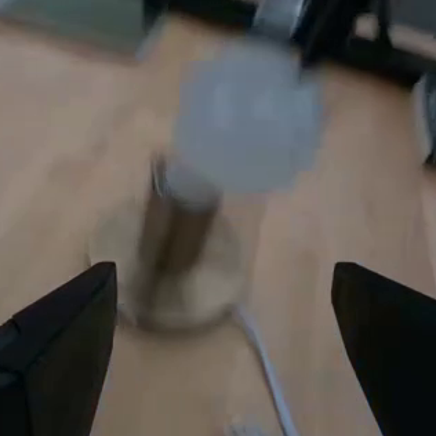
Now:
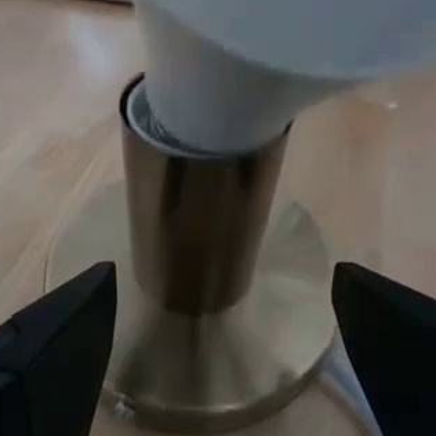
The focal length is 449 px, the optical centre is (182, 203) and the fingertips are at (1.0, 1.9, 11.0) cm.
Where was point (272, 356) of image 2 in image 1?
[204, 303]
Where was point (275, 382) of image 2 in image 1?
[209, 316]
